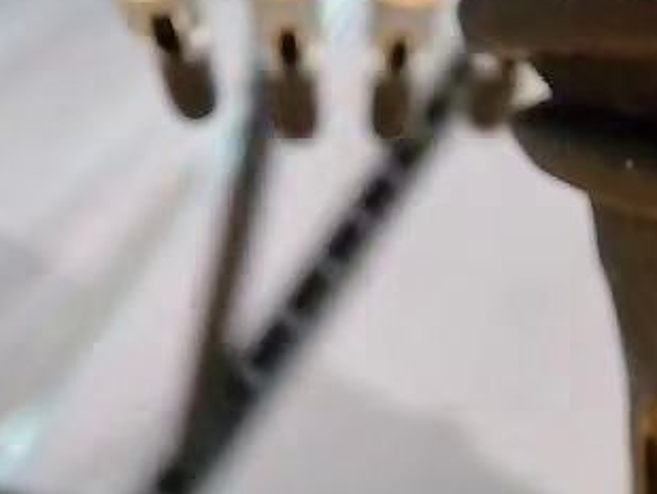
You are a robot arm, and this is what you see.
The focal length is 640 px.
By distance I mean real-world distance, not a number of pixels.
[INFO] the spot at pixel [641, 24] ↔ the spot at pixel [651, 188] distance: 1.4 cm
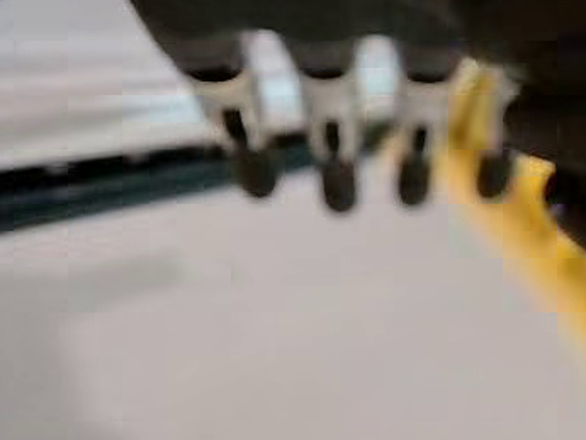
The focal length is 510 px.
[INFO] the spot at pixel [157, 34] ↔ the spot at pixel [209, 84] distance: 3.7 cm
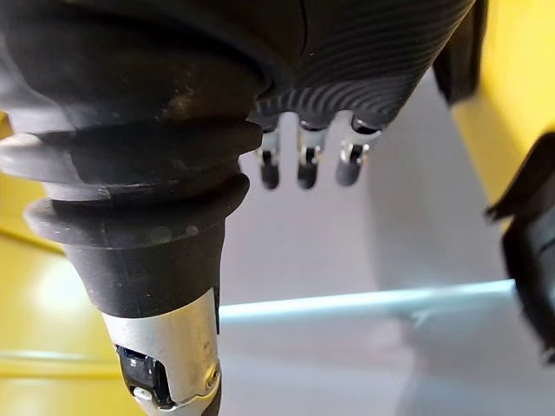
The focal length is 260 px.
[INFO] the dark ribbed cover seen at [373, 52] ↔ the spot at pixel [200, 227] distance: 6.3 cm
